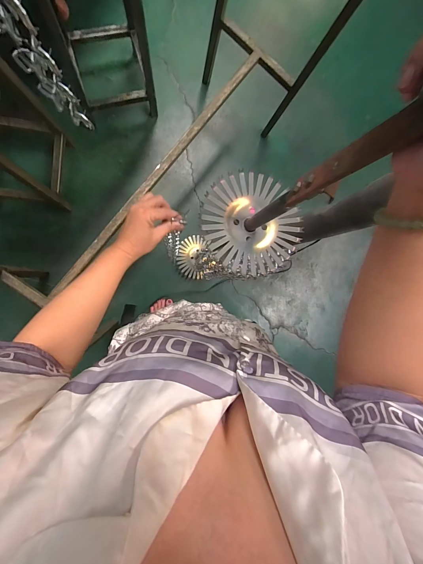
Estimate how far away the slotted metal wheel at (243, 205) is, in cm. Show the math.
Edge pixels: (252, 172), (253, 277)
Real size: about 21.1 cm
Size in pixels = sqrt((253 - 252)^2 + (277 - 172)^2) = 105 px
Focal length: about 270 px
Depth = focal length * real size / size in pixels = 270 * 21.1 / 105 = 54.3 cm
